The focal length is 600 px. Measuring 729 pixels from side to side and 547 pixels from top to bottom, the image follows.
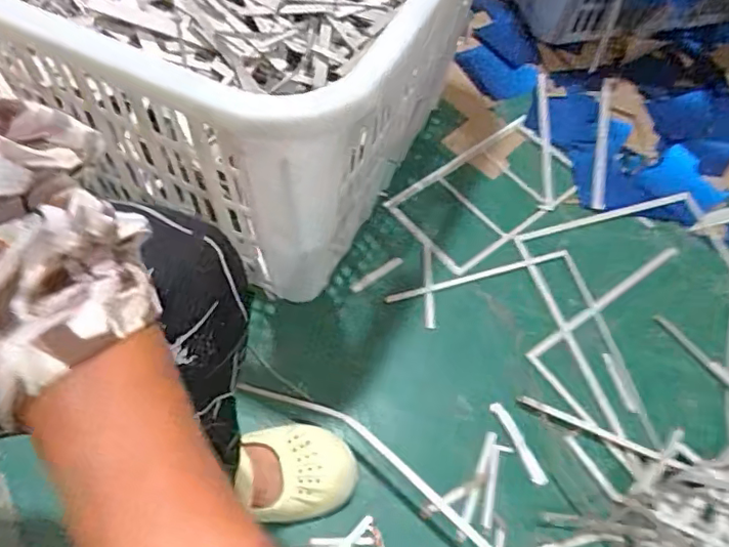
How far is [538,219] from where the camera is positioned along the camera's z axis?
0.894 m

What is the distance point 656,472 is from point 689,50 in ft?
2.591

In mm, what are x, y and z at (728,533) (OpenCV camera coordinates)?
(408, 291, 658)

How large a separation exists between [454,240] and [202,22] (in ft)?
1.418

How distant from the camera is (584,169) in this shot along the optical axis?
95.3 cm

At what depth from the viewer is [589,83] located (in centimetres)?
104.6

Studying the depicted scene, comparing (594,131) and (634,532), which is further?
(594,131)

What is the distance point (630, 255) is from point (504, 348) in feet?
0.843

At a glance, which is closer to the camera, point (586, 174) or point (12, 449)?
point (12, 449)

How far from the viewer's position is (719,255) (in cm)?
88.0

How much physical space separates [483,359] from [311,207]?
0.313 meters

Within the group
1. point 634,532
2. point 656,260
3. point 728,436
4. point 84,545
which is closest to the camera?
point 84,545

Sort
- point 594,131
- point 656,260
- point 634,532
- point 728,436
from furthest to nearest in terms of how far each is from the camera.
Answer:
point 594,131 > point 656,260 > point 728,436 > point 634,532

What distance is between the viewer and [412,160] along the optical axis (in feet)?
3.082

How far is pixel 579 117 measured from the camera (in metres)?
1.003

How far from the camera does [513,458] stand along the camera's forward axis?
703 millimetres

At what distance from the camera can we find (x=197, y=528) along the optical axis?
0.601 feet

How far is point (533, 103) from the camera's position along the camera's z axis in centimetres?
102.6

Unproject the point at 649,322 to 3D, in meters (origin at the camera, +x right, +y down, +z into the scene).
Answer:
(0.395, 0.067, 0.817)

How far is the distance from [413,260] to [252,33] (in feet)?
1.177

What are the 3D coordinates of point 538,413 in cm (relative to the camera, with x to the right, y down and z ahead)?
(21.4, 17.2, 73.0)

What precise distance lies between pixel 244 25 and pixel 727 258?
753 millimetres

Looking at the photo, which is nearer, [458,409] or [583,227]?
[458,409]
